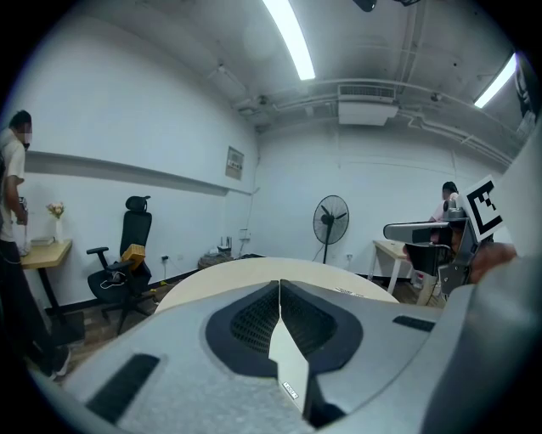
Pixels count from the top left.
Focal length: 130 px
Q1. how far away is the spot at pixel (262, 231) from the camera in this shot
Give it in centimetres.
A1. Estimated at 269.2 cm.

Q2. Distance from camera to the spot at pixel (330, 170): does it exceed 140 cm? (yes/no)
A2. yes

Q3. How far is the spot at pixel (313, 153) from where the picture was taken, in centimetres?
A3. About 227.5 cm.

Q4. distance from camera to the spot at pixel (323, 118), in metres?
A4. Close to 2.093 m.

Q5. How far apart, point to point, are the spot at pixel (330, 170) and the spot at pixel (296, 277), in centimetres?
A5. Around 213.7 cm.

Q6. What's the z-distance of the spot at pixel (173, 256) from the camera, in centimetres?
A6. About 147.0 cm from the camera.

